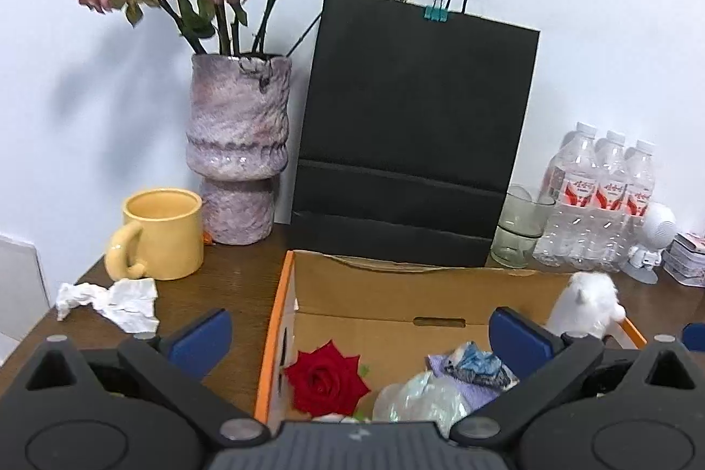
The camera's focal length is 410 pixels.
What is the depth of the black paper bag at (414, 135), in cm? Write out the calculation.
Actual span ≈ 25.3 cm
Endpoints: (304, 116), (515, 153)
Span in pixels = √((515 − 304)² + (153 − 116)²) = 214 px
Depth = focal length × actual span / span in pixels = 410 × 25.3 / 214 = 48.5 cm
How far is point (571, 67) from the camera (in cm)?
53.1
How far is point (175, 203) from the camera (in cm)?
47.0
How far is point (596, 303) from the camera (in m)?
0.291
